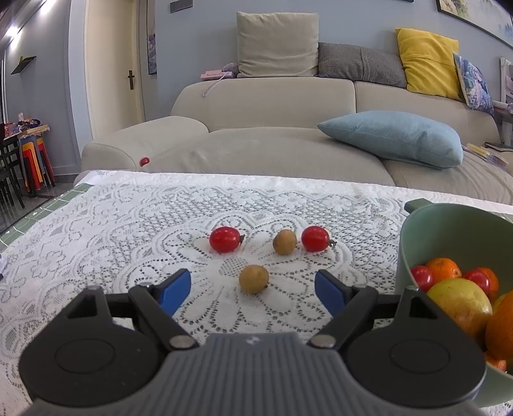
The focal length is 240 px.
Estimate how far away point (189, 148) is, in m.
0.727
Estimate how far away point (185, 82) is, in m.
1.331
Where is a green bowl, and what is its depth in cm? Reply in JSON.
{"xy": [428, 220], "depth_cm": 17.2}
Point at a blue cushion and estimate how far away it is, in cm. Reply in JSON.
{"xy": [401, 136], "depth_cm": 53.6}
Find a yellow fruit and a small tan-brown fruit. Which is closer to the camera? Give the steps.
Yellow fruit: at (451, 296), depth ≈ 11.4 cm
Small tan-brown fruit: at (253, 277), depth ≈ 20.3 cm
Compare the depths: 11.4 < 20.3
Answer: yellow fruit
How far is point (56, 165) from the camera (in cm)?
192.9
